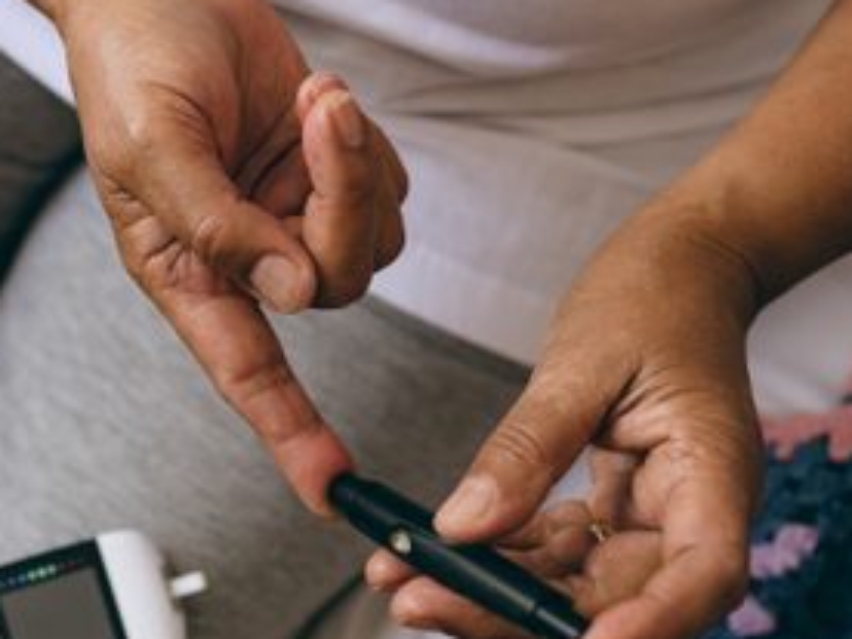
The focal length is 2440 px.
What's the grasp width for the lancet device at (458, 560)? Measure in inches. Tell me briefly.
The span of the lancet device at (458, 560) from edge to edge is 0.6 inches.

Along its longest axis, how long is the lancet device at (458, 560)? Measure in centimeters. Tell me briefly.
From one end to the other, the lancet device at (458, 560) is roughly 9.5 centimeters.

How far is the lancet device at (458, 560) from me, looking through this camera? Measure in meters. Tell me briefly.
The camera sees the lancet device at (458, 560) at a depth of 0.790 meters.

